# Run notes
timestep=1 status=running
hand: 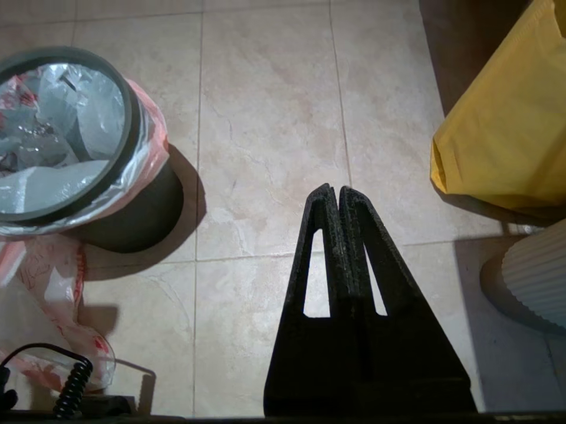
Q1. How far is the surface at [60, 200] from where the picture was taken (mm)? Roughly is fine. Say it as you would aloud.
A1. four hundred eighty-nine millimetres

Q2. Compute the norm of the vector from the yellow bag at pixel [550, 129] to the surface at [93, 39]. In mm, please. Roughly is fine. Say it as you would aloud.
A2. nine hundred sixty-one millimetres

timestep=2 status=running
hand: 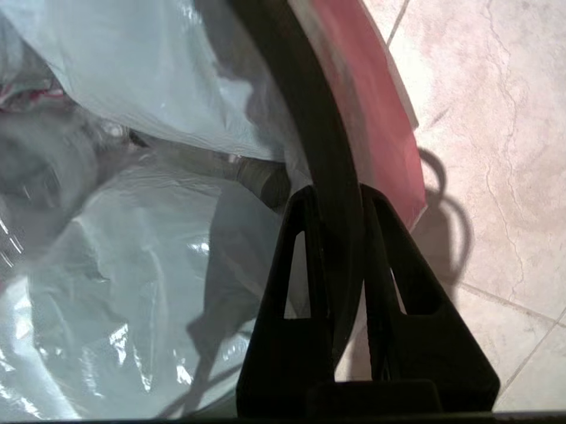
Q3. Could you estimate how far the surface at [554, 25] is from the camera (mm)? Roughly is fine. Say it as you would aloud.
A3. three hundred seventeen millimetres

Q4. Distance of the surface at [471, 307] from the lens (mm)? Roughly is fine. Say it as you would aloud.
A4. four hundred twenty-four millimetres

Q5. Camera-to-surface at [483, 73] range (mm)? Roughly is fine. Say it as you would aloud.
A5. three hundred forty millimetres

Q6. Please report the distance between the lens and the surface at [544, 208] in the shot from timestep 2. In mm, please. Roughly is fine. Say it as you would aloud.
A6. three hundred seventy-one millimetres

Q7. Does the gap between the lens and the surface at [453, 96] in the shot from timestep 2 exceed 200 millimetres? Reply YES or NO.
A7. YES

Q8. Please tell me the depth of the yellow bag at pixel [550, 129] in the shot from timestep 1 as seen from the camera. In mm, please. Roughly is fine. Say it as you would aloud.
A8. four hundred sixty-three millimetres

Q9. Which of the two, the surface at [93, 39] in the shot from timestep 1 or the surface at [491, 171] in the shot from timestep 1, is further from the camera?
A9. the surface at [93, 39] in the shot from timestep 1

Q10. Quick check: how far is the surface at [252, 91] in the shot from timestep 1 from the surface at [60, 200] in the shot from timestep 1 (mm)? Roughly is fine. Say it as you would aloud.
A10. four hundred seventy-five millimetres

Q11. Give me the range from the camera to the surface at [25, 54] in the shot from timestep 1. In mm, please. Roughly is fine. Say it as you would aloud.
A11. five hundred fifty-four millimetres

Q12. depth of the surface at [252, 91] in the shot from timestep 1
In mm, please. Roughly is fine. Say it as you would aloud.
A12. eight hundred thirty-four millimetres

